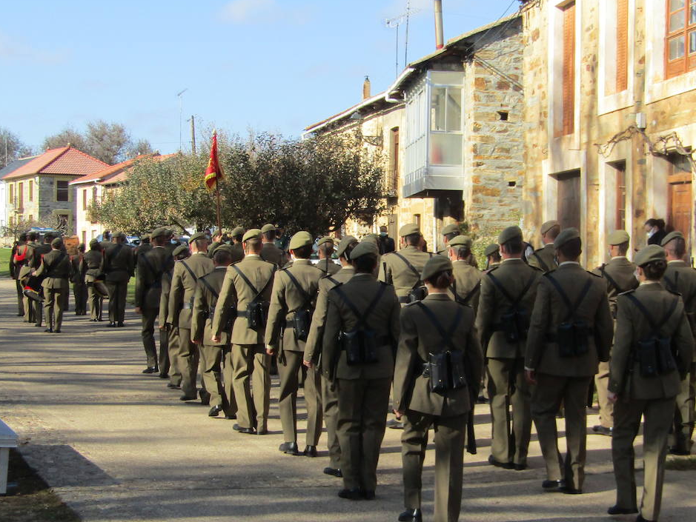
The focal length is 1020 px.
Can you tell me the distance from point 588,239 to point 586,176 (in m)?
1.14

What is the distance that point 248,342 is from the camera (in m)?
9.48

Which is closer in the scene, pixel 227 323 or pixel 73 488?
pixel 73 488

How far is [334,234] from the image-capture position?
107ft

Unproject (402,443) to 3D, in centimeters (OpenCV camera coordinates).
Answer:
(35, 116, 645)

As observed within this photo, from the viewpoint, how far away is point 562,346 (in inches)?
291

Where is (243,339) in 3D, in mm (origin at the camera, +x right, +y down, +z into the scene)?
(-967, 728, 9519)

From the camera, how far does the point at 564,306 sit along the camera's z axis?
751cm

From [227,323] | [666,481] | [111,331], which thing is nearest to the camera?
[666,481]

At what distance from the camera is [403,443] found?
6.48m

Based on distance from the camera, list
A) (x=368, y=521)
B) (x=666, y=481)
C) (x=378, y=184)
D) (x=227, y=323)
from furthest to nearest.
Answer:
(x=378, y=184), (x=227, y=323), (x=666, y=481), (x=368, y=521)

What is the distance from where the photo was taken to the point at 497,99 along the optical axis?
2662 cm

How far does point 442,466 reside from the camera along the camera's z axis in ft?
20.2

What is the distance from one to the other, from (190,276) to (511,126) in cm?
1698

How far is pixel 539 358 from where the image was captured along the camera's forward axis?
7.45 metres

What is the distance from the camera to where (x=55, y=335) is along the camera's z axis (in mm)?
18855

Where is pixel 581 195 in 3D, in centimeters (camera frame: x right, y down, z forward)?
(428, -120, 1862)

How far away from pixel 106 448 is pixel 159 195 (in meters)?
30.3

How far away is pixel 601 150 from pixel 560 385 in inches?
431

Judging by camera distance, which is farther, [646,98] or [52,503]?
[646,98]

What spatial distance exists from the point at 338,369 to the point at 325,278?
56.6 inches

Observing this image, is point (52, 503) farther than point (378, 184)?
No

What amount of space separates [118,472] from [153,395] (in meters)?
4.26
